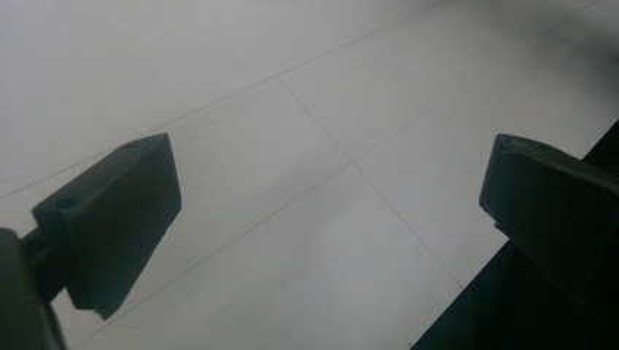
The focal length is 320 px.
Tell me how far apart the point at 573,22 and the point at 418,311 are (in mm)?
390

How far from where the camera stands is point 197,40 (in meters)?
0.254

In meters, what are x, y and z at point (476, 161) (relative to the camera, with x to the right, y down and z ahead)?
(0.130, -0.011, 0.245)

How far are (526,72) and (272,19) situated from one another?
24.8 cm

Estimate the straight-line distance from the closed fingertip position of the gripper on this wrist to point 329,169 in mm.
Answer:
112

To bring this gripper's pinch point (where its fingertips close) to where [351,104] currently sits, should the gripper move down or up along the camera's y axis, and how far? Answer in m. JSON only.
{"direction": "up", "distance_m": 0.051}

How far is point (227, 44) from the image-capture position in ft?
0.843

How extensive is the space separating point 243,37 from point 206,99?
7.2 cm

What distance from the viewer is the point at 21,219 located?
17.2 cm

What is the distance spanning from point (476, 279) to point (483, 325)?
1.08 inches

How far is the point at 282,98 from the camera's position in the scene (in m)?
0.241

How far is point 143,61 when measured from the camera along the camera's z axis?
23.5 cm

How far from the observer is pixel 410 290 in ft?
0.628

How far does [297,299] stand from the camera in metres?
0.178

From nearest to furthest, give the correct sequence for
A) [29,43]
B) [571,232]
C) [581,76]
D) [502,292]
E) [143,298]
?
[571,232] < [143,298] < [502,292] < [29,43] < [581,76]

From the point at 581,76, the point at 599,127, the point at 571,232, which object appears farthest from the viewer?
the point at 581,76

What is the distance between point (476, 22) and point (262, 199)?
11.71 inches

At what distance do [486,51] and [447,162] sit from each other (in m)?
0.149

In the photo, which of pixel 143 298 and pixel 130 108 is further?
pixel 130 108

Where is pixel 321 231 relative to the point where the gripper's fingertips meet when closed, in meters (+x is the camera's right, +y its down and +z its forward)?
(0.003, 0.040, 0.091)

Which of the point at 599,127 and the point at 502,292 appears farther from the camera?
the point at 599,127

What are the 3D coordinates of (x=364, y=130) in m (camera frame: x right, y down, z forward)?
(0.041, -0.034, 0.241)

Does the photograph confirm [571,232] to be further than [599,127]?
No

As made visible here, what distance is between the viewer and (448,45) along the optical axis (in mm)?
304

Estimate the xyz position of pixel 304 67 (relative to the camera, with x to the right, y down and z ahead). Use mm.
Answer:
(-4, -88, 259)

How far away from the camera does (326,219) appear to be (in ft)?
0.666

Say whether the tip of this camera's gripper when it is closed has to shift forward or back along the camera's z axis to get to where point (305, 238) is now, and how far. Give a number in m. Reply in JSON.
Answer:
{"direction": "forward", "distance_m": 0.088}
